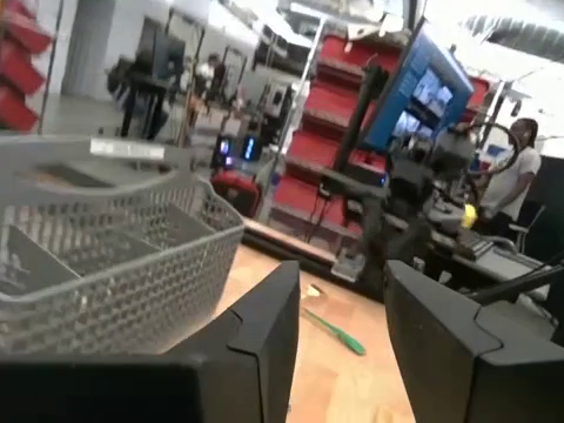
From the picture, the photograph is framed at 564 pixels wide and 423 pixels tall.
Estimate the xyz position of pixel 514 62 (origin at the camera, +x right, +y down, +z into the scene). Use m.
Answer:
(2.663, -1.706, 4.203)

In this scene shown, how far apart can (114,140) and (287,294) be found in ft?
1.113

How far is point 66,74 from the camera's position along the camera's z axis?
3942 mm

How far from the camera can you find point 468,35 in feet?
13.901

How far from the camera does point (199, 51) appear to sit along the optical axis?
4.355 meters

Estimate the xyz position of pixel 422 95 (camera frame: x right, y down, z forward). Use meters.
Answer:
(0.514, -0.423, 1.365)

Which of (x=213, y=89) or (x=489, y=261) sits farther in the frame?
(x=213, y=89)

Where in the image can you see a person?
[511,165]

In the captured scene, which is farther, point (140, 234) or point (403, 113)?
point (403, 113)

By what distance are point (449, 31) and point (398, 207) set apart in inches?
180.44

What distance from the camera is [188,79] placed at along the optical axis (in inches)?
160.40

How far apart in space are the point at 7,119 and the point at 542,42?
508.5cm

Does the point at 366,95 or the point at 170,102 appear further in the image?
the point at 170,102

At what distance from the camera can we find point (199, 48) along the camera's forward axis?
434.6cm

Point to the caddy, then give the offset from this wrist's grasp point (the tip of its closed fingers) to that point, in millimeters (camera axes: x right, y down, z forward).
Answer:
(66,270), offset (-171, 23, 173)

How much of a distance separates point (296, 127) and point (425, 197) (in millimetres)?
2338

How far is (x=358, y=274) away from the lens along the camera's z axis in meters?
0.761

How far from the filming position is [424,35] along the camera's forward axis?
1.199 m

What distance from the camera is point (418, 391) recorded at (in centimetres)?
8.0
